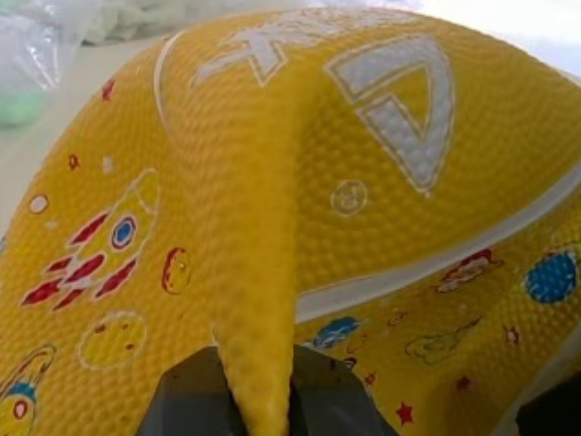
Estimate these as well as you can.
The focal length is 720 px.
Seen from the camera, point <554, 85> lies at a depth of 147 mm.
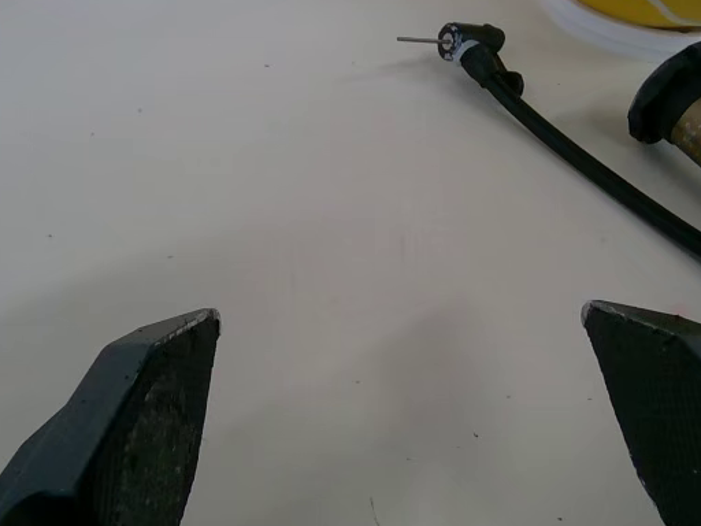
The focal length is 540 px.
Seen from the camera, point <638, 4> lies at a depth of 260 mm.
